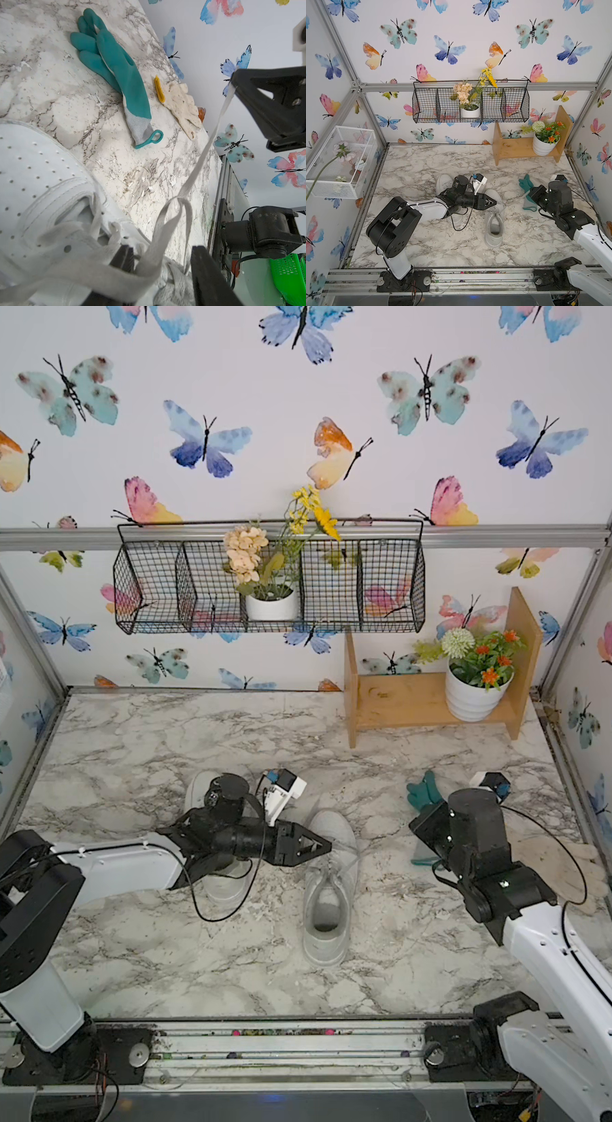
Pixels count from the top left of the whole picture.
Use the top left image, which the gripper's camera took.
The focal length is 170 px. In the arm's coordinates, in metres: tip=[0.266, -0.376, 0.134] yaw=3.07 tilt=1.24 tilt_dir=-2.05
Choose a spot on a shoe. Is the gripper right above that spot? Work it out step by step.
Shoe: at (2, 185)
Going straight down, the gripper lands at: (65, 263)
Offset right in the image: about -0.072 m
Offset up in the image: about 0.031 m
Image right, in the arm's axes = (cos(yaw), sin(yaw)) = (cos(3.07), sin(3.07)) = (-0.997, 0.072)
Image up, in the arm's axes = (-sin(yaw), cos(yaw)) = (-0.072, -0.997)
Move = offset right * image right + offset up * image up = -0.072 * (-0.997, 0.072) + 0.031 * (-0.072, -0.997) = (0.070, -0.036) m
Target = tip + move = (0.266, -0.376) + (0.070, -0.036) = (0.336, -0.412) m
Length of the move = sqrt(0.070^2 + (-0.036)^2) = 0.079 m
Lined up (within 0.02 m)? 0.079 >= 0.02, so no
